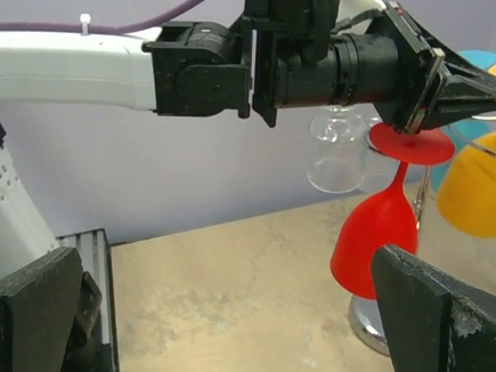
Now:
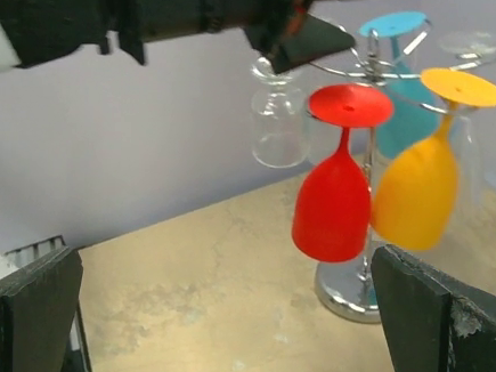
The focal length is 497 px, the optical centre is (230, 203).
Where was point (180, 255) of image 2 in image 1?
[217, 263]
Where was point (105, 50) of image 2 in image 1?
moved
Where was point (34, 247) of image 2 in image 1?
[77, 236]
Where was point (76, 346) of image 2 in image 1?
[107, 340]
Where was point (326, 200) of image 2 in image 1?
[374, 232]
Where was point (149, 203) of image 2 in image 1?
[193, 208]
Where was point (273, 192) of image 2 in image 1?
[317, 212]
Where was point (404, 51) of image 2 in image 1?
hidden
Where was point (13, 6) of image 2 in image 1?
moved
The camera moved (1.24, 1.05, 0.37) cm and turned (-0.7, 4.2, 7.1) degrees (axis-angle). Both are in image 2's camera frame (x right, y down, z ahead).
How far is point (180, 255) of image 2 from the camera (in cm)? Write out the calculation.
Match in image 1: (217, 263)
Lens distortion: small
With the camera's turn undone = (217, 263) rotated by (0.7, -4.2, -7.1) degrees = (188, 261)
Disparity in x = 188 - 180 = 8 px, too small to triangulate
Depth by eye: about 81.9 cm
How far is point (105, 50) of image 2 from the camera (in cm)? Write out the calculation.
Match in image 1: it moved, so can't triangulate
Depth by eye: about 35.2 cm
